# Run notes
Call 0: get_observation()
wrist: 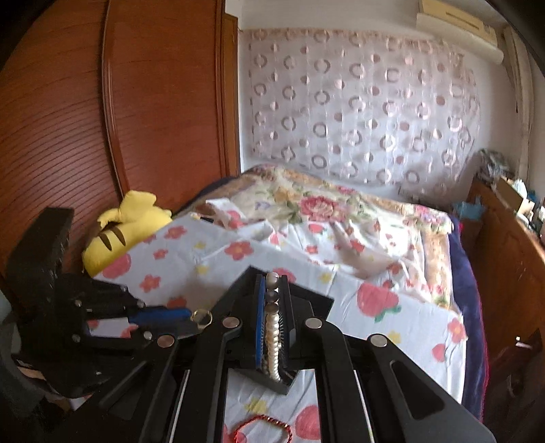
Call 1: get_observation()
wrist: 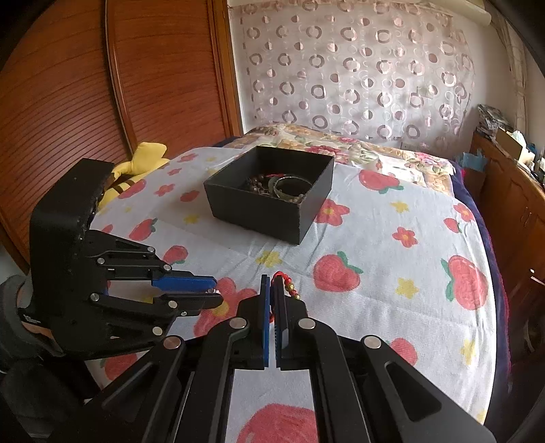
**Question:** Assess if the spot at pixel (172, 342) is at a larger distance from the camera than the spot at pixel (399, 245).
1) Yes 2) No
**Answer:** 2)

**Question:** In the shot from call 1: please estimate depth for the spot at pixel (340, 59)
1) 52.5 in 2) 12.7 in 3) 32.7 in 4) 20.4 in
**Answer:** 1)

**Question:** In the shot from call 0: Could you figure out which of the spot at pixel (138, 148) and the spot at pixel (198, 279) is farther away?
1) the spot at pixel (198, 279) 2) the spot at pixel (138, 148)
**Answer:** 2)

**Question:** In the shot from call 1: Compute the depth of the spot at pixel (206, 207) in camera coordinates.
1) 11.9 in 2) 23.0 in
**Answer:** 1)

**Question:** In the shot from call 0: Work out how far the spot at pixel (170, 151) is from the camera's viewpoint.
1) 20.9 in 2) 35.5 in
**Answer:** 2)

